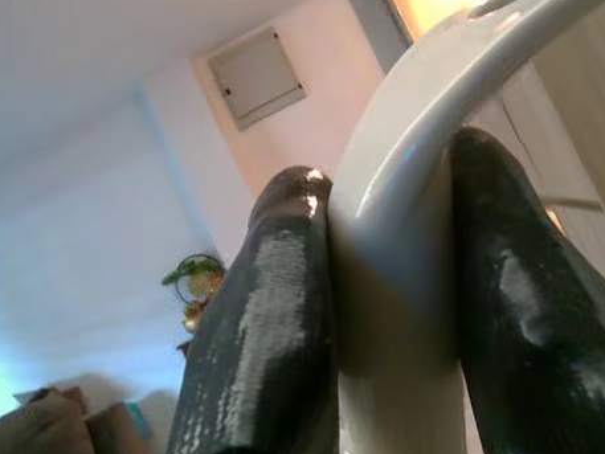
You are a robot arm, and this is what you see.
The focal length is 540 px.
the surface at [420, 421] range from camera (cm):
8.2
spatial distance the surface at [453, 290] to the surface at [415, 147] (cm):
2.1
straight-line distance the surface at [366, 277] to the surface at [331, 209] (cm):
1.1
the surface at [420, 421] to the surface at [434, 385] dist (cm):
0.6
